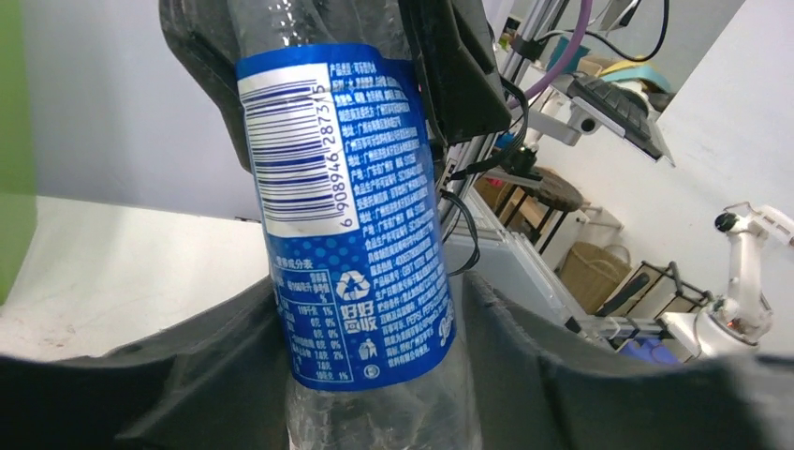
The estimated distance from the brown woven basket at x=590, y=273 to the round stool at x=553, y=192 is 57.4 cm.
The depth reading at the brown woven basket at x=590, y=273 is 204.8 cm.
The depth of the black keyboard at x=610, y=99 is 56.8 cm.
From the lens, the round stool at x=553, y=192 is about 174.6 cm away.
